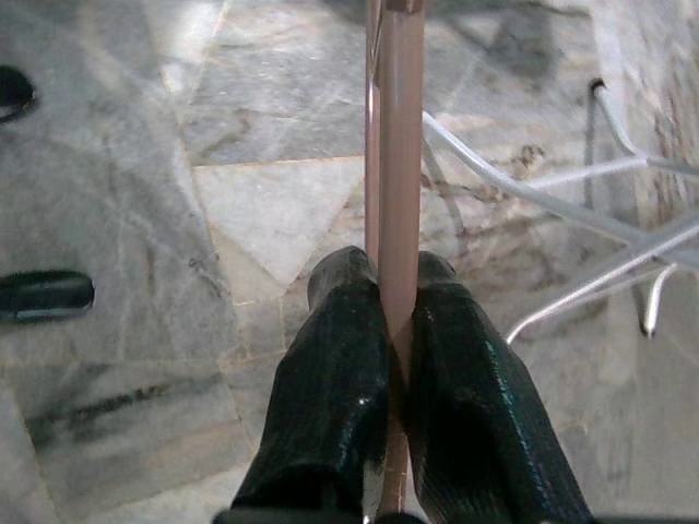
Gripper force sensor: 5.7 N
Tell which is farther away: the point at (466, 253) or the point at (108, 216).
the point at (466, 253)

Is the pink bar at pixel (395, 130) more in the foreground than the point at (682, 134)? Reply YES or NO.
YES

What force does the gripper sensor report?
5.7 N

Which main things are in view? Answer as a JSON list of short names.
["black gripper fingers", "pinkish-brown bar", "pale metal tubes", "black rounded objects", "marble floor"]

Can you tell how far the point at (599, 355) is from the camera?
about 1.037 metres

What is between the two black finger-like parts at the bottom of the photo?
A pinkish-brown bar

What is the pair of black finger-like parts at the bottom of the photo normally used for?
Gripping and holding objects

